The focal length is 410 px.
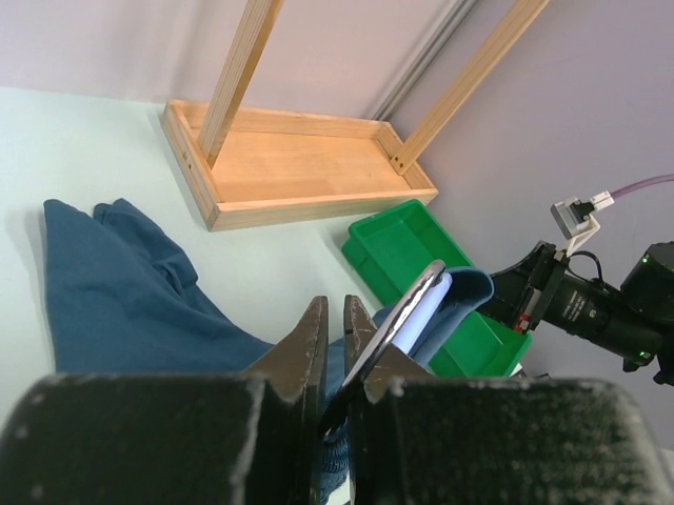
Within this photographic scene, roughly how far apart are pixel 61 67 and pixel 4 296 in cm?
36.6

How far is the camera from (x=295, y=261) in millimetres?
688

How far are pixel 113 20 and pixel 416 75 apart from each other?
66.1 centimetres

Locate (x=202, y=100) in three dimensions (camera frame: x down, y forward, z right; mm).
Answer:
(-295, 775, -261)

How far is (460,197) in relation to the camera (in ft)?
3.183

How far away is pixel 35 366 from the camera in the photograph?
1.358 ft

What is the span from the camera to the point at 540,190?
2.754ft

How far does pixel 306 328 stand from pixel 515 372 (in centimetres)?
86.1

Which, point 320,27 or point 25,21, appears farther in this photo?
point 320,27

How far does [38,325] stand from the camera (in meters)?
0.437

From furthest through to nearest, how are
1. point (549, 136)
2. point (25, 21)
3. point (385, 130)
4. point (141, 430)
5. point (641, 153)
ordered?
point (385, 130) → point (549, 136) → point (641, 153) → point (25, 21) → point (141, 430)

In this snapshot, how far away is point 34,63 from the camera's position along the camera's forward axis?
1.901 feet

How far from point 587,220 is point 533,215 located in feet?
1.483

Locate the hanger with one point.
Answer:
(429, 305)

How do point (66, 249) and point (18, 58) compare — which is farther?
point (18, 58)

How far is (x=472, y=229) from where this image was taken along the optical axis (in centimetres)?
95.9

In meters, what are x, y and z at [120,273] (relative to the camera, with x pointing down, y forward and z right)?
(0.020, 0.468, -0.252)

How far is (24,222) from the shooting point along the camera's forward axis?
19.33 inches
